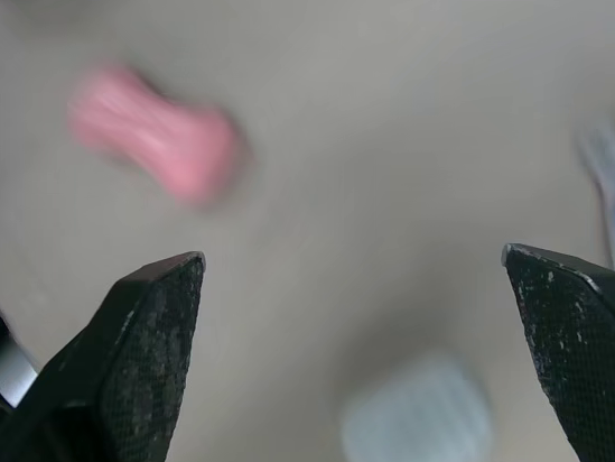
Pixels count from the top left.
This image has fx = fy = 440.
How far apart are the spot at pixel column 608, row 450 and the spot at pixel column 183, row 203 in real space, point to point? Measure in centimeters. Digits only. 18.6
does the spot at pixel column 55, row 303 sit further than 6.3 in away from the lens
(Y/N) Y
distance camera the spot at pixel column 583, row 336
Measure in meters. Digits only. 0.071
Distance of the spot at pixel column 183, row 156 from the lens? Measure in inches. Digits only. 7.8
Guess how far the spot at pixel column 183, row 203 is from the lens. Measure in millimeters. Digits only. 211
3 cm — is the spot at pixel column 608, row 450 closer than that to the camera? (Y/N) N
